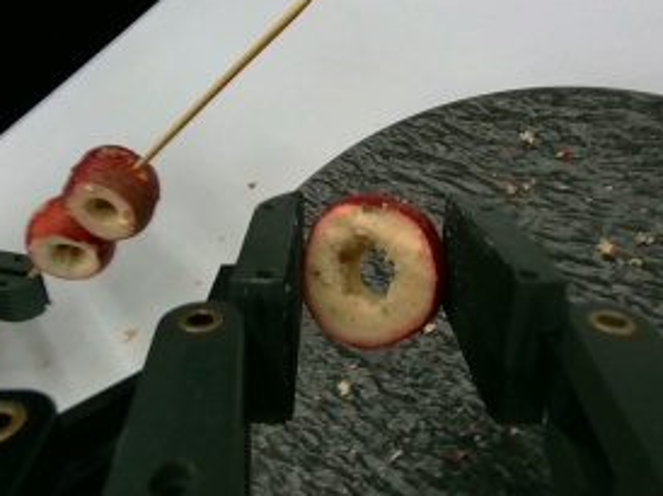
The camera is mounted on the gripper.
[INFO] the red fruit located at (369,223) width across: 2 centimetres.
